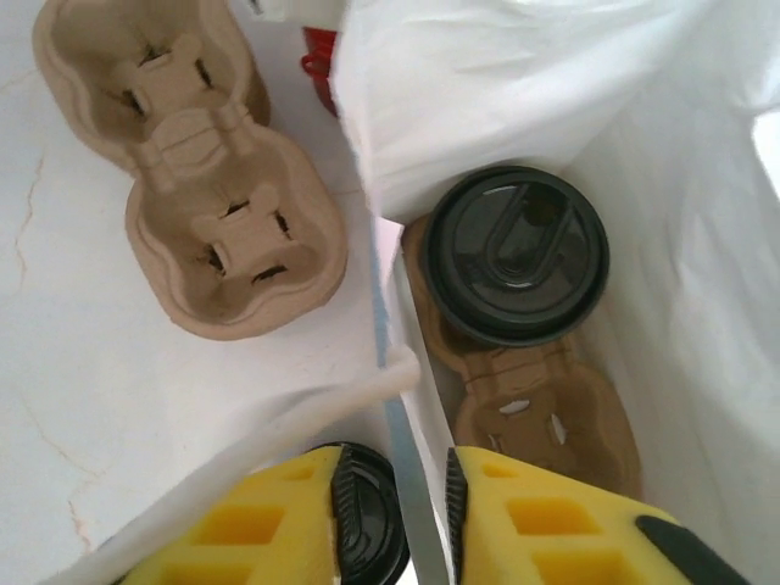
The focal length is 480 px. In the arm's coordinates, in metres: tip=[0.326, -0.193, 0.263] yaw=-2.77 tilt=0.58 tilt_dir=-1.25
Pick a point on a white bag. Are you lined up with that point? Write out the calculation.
White bag: pixel (488, 87)
Where the gripper would land: (388, 386)
Error right in the picture ~ 0.033 m
Error up in the picture ~ 0.106 m
Picture right, in the arm's axes = (cos(yaw), sin(yaw)) = (cos(-2.77), sin(-2.77)) = (-0.932, -0.363)
Picture up, in the arm's axes = (-sin(yaw), cos(yaw)) = (0.363, -0.932)
Move = error right * picture right + error up * picture up = 0.033 * (-0.932, -0.363) + 0.106 * (0.363, -0.932) = (0.008, -0.111) m
New position = tip + move = (0.326, -0.193) + (0.008, -0.111) = (0.334, -0.304) m
Distance to move = sqrt(0.008**2 + (-0.111)**2) = 0.111 m
Lined up (within 0.02 m)? 0.111 >= 0.02, so no
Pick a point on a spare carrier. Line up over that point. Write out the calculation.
Spare carrier: pixel (195, 184)
Where the gripper would land: (388, 386)
Error right in the picture ~ -0.105 m
Error up in the picture ~ 0.116 m
Picture right, in the arm's axes = (cos(yaw), sin(yaw)) = (cos(-2.77), sin(-2.77)) = (-0.932, -0.363)
Picture up, in the arm's axes = (-sin(yaw), cos(yaw)) = (0.363, -0.932)
Move = error right * picture right + error up * picture up = -0.105 * (-0.932, -0.363) + 0.116 * (0.363, -0.932) = (0.140, -0.070) m
New position = tip + move = (0.326, -0.193) + (0.140, -0.070) = (0.466, -0.263) m
Distance to move = sqrt(0.140**2 + (-0.070)**2) = 0.157 m
Lined up before the move (within 0.02 m)? 0.157 >= 0.02, so no
